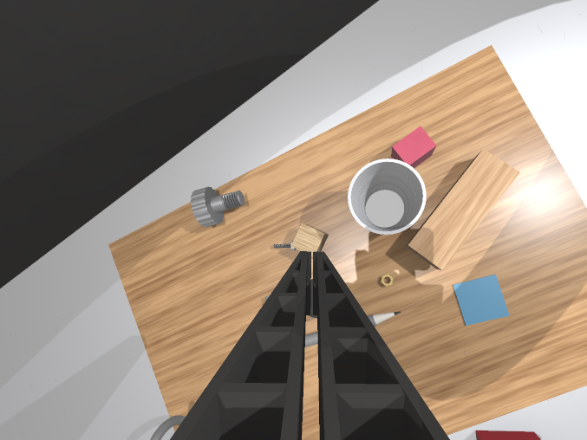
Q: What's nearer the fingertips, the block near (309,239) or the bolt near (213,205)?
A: the block
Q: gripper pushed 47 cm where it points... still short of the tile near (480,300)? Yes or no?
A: no
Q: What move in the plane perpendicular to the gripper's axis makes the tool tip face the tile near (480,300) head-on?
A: right 18.8 cm, then down 12.4 cm
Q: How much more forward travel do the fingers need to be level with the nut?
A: 22.5 cm
